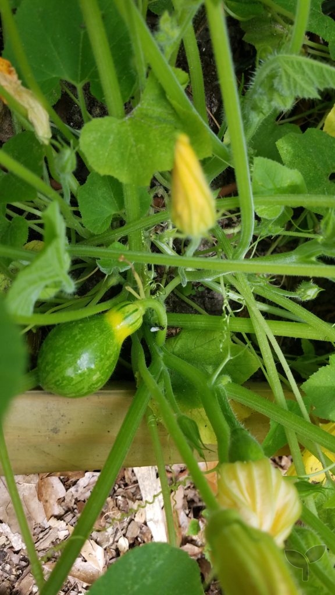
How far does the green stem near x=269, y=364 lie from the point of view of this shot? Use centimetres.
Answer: 80.5
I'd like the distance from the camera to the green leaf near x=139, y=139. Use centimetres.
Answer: 61.7
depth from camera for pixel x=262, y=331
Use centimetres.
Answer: 80.3
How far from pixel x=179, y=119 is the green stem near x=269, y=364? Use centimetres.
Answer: 30.0
